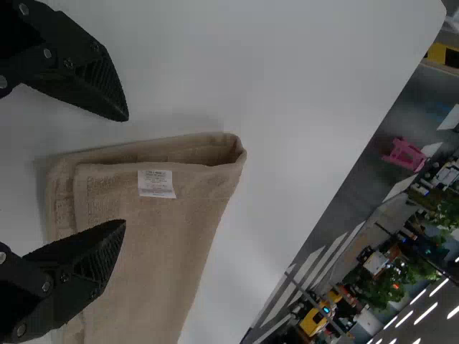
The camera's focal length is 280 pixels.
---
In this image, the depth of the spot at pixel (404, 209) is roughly 8.16 meters.
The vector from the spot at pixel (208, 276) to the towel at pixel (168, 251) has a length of 0.16 meters.
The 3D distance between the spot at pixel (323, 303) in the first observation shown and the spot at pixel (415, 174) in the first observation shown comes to 4.26 meters.
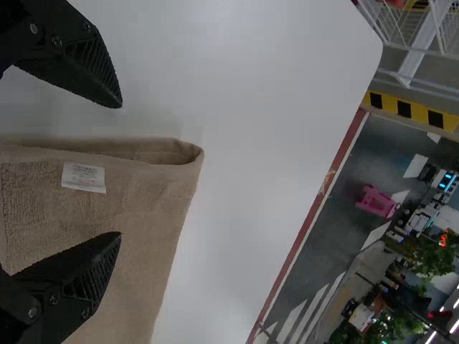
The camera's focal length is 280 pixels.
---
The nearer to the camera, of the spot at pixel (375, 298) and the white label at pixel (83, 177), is the white label at pixel (83, 177).
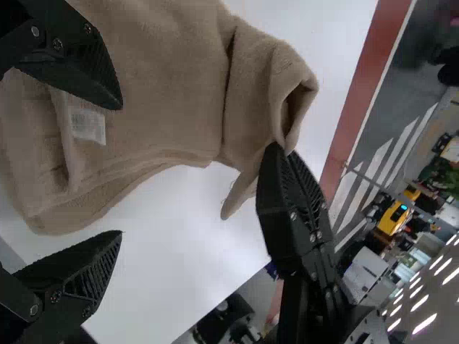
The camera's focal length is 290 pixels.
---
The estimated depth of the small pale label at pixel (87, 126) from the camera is 0.24 meters.
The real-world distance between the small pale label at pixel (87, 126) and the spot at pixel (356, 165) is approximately 4.31 meters.
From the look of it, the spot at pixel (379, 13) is 2.15 meters from the camera.
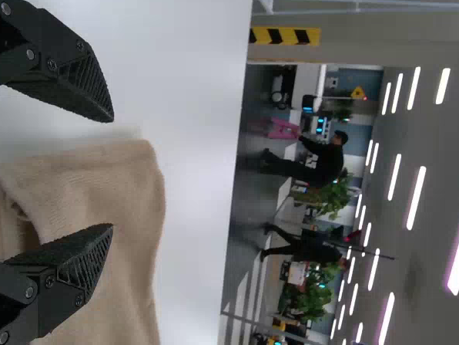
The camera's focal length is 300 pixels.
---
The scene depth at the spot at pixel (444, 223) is 4.48 meters.
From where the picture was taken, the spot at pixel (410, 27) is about 1.84 meters away.
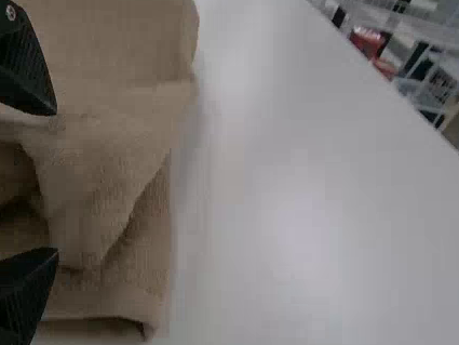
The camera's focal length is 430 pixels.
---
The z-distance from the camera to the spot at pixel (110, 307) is 0.19 meters.
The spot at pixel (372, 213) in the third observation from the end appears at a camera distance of 7.09 meters.
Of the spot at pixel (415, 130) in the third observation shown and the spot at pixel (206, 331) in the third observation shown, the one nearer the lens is the spot at pixel (206, 331) in the third observation shown.
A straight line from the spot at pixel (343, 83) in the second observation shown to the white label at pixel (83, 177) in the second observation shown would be 0.39 meters long.
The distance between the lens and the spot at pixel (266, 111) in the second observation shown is 0.34 meters.
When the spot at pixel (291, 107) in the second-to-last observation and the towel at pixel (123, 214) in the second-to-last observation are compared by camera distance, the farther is the spot at pixel (291, 107) in the second-to-last observation.
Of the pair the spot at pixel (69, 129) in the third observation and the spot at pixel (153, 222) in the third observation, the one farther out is the spot at pixel (153, 222) in the third observation.
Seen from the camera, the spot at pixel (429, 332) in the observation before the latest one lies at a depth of 4.32 meters.
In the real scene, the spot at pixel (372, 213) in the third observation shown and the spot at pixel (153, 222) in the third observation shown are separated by 7.70 meters, point to point.
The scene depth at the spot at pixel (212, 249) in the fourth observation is 0.65 meters.
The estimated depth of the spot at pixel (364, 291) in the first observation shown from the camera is 9.63 meters.
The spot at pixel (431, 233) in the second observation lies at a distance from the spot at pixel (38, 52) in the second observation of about 10.71 meters.
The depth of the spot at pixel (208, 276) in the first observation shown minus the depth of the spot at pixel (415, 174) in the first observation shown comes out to -6.61 meters.
